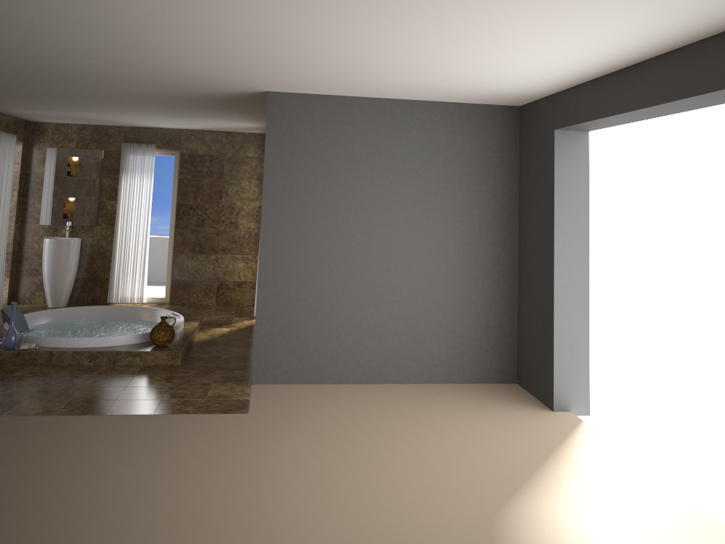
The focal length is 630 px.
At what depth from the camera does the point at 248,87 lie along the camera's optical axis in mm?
5196

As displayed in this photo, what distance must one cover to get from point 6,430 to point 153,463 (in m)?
1.17

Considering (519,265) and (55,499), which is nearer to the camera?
(55,499)

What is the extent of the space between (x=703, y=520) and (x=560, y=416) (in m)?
1.57

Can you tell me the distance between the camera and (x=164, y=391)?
5.38 meters

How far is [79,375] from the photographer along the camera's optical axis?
570 centimetres

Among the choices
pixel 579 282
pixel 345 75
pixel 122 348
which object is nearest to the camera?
pixel 345 75

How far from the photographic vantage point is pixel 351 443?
14.6 ft

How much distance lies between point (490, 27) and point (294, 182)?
2.75 m

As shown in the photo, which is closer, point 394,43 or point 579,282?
point 394,43

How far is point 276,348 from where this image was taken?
564 centimetres

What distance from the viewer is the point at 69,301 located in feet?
29.6

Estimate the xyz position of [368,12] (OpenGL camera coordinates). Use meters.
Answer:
(0.03, 1.26, -2.91)

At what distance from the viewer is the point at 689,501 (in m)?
3.82

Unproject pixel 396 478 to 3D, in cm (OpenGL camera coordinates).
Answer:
(20, -115, -397)

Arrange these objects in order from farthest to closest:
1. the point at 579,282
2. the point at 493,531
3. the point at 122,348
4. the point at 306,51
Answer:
the point at 122,348, the point at 579,282, the point at 306,51, the point at 493,531

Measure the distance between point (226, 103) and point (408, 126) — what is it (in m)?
1.97

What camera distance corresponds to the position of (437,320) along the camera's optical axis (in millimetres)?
5810

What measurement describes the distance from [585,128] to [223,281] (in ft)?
19.5

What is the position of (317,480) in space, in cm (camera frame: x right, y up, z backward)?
(-25, -114, -389)

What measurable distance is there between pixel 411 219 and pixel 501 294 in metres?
1.06

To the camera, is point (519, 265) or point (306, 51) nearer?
point (306, 51)

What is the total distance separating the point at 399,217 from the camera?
566 cm
